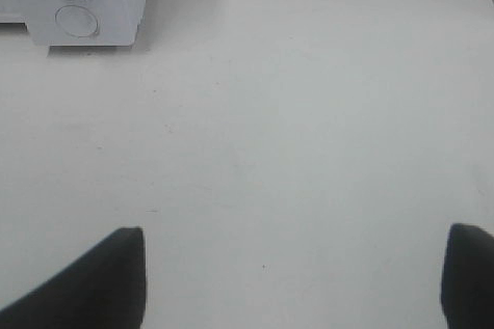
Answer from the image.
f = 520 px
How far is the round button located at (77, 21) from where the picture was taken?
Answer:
475 mm.
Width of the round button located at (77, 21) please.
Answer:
35 mm.
